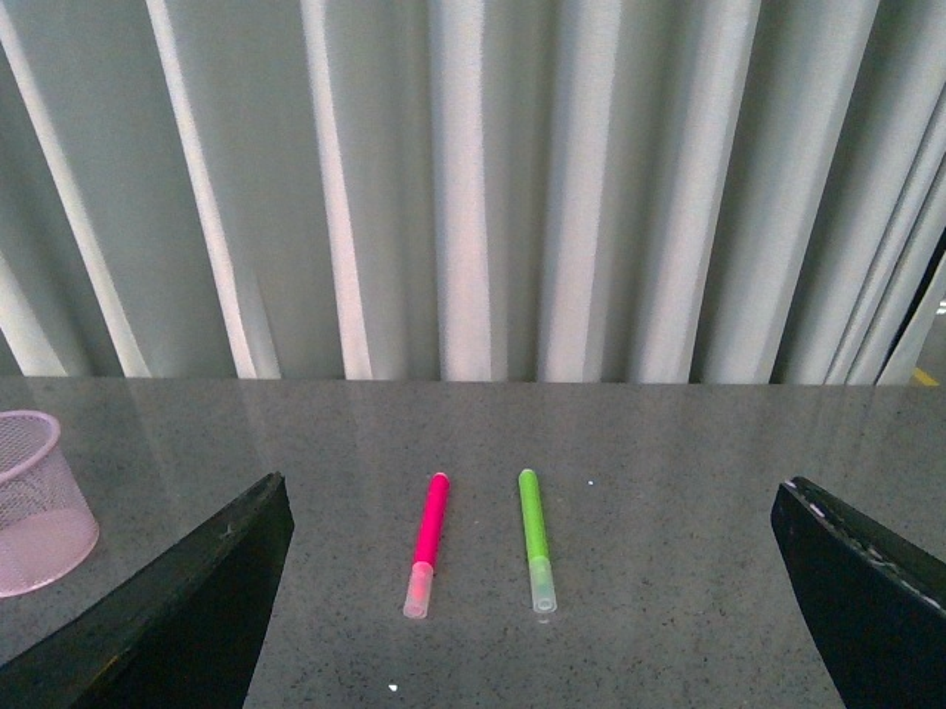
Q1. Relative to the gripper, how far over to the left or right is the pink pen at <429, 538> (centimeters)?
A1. 4.2 centimeters to the left to line up with the pink pen at <429, 538>.

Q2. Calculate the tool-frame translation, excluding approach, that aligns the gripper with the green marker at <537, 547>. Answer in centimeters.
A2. The sideways and vertical offset from the gripper's axis to the green marker at <537, 547> is 3.8 centimeters to the right and 26.4 centimeters down.

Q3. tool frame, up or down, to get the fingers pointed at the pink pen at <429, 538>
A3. In the gripper frame, pointing straight at the pink pen at <429, 538> requires the gripper to move down.

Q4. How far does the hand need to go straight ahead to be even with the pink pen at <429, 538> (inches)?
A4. About 9.3 inches along the axis.

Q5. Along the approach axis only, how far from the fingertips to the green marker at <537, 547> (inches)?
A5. Approximately 9.0 inches.

